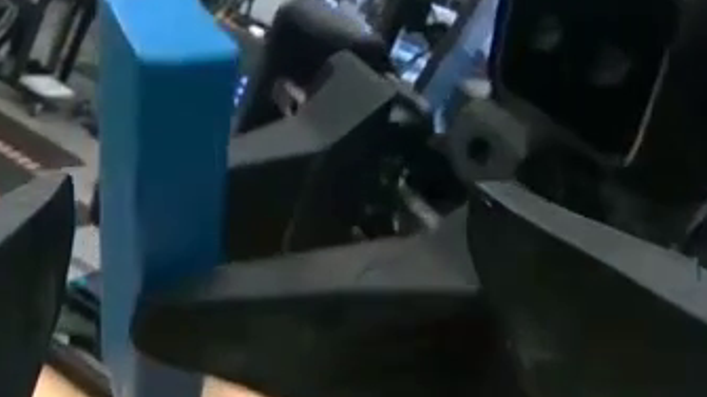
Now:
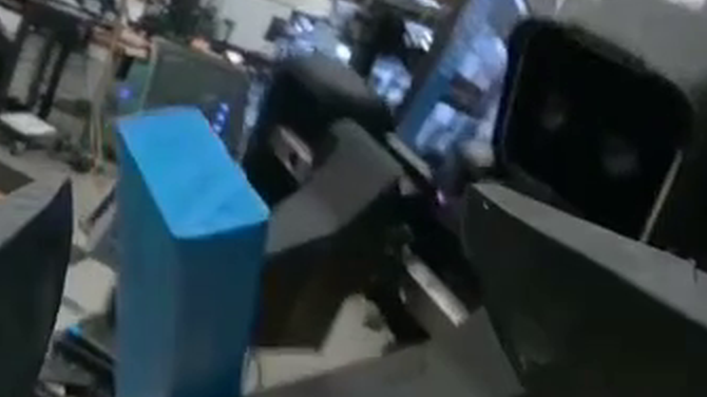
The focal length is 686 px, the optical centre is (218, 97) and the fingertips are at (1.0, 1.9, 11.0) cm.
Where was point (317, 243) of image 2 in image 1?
[300, 160]
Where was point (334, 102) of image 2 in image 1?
[332, 39]
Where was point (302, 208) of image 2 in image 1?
[287, 128]
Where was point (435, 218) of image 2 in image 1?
[428, 144]
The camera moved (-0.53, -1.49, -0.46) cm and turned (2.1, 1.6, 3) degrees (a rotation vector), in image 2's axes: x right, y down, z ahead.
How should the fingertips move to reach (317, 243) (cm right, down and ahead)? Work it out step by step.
Same point in image 1: (300, 160)
Lens distortion: small
Corrected for the turn = (300, 160) rotated by (-2.1, -1.6, -3) degrees = (285, 181)
Disparity in y = 181 - 243 = -62 px
Pixels from centre = 181 - 97 = 84 px
Depth = (focal length · move down - pixels from centre · move ahead) / disparity = (686 · (-1.49) - 84 · (-0.46)) / (-62) = (-1022.14 - (-38.64)) / (-62) = -983.5 / (-62) = 15.9 cm
Right of the camera = (x - centre x) · depth / focal length = (317 - 218) · 15.9 / 686 = 2.3 cm
Down from the camera = (y - centre y) · depth / focal length = (243 - 97) · 15.9 / 686 = 3.4 cm
From the fingertips = (right, down, depth) - fingertips = (2.3, 3.4, 15.9) - (1.0, 1.9, 11.0) = (1.3, 1.5, 4.9) cm
Would the fingertips close on that exact spot? no
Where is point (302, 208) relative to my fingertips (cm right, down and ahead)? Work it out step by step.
Same point in image 1: (287, 128)
Lens distortion: small
Corrected for the turn = (287, 128) rotated by (-2.1, -1.6, -3) degrees = (270, 150)
Disparity in y = 150 - 208 = -58 px
Pixels from centre = 150 - 97 = 53 px
Depth = (focal length · move down - pixels from centre · move ahead) / disparity = (686 · (-1.49) - 53 · (-0.46)) / (-58) = (-1022.14 - (-24.38)) / (-58) = -997.76 / (-58) = 17.2 cm
Right of the camera = (x - centre x) · depth / focal length = (302 - 218) · 17.2 / 686 = 2.1 cm
Down from the camera = (y - centre y) · depth / focal length = (208 - 97) · 17.2 / 686 = 2.8 cm
From the fingertips = (right, down, depth) - fingertips = (2.1, 2.8, 17.2) - (1.0, 1.9, 11.0) = (1.1, 0.9, 6.2) cm
Would the fingertips close on that exact spot? no
